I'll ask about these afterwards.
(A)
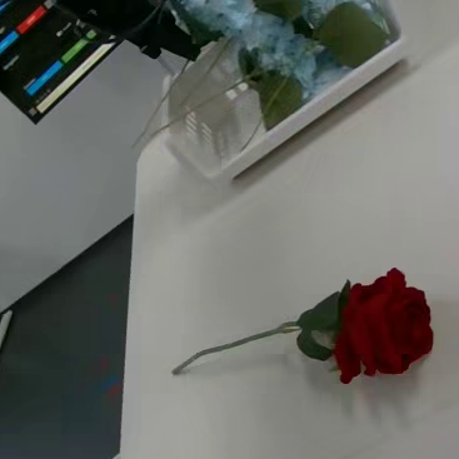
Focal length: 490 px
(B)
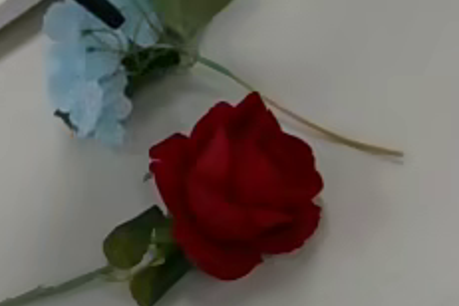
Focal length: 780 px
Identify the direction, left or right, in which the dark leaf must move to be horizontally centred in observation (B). right
